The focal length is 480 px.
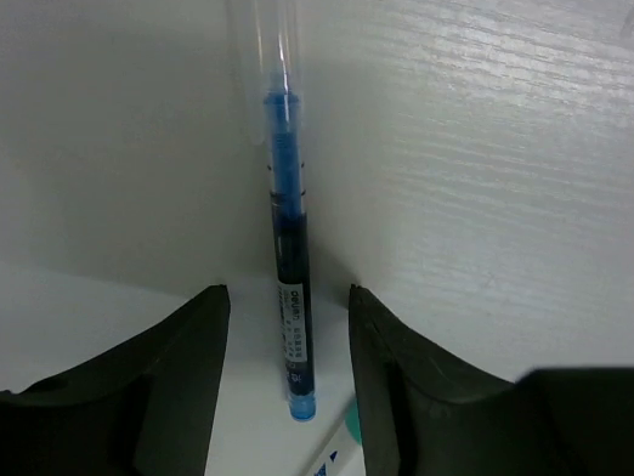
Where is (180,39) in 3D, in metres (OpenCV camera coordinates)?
(-0.034, -0.049, 0.116)

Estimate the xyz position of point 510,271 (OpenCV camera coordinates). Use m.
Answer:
(0.059, 0.010, 0.147)

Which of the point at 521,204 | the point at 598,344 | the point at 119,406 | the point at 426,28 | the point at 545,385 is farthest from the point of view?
the point at 598,344

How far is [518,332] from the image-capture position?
0.517 feet

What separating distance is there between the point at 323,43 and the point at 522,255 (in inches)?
3.35

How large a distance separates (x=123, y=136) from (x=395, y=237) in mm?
81

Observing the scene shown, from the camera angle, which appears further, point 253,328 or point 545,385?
point 253,328

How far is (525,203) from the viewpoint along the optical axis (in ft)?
0.448

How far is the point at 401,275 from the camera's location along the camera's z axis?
5.80 inches

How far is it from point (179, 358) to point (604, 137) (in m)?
0.121

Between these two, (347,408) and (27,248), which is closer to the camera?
(27,248)

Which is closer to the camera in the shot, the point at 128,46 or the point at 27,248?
the point at 128,46

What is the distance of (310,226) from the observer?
0.458 feet

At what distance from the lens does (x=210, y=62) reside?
0.389ft

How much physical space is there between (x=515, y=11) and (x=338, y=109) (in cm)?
4.8

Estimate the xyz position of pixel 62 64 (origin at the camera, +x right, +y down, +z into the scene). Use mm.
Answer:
(-65, -44, 118)

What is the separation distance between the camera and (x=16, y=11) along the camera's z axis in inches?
4.43

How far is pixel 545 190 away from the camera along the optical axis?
0.135 m

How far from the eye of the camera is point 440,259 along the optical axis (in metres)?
0.145

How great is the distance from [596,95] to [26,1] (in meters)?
0.144

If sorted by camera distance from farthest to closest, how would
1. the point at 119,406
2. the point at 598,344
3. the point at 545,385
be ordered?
the point at 598,344 > the point at 119,406 > the point at 545,385

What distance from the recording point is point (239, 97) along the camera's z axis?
0.122m

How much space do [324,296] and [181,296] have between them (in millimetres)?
46
